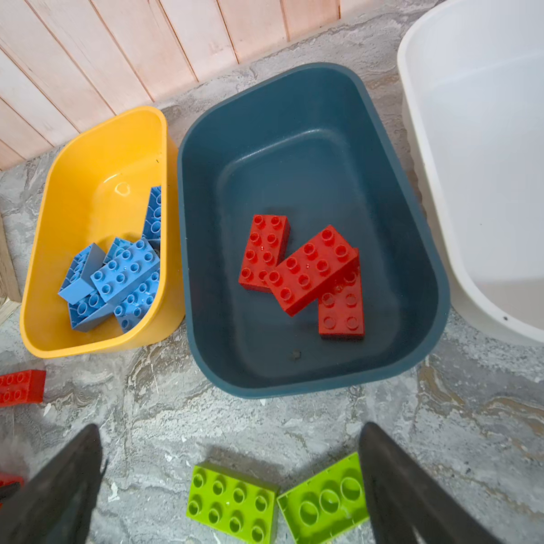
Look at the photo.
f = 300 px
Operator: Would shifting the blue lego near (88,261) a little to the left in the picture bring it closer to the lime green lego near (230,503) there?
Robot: No.
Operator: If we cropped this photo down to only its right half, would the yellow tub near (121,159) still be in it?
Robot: No.
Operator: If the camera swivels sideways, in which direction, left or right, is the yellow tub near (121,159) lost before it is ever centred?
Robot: Right.
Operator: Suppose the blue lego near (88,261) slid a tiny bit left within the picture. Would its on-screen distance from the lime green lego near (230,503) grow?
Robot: Yes.
